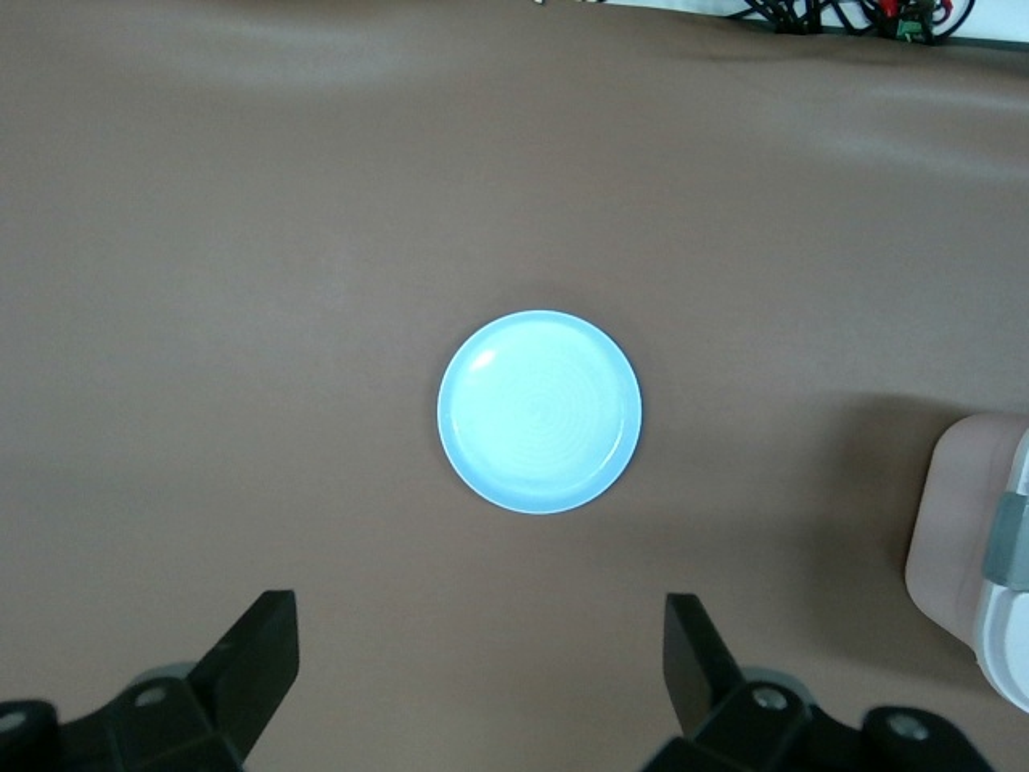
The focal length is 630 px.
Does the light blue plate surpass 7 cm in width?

Yes

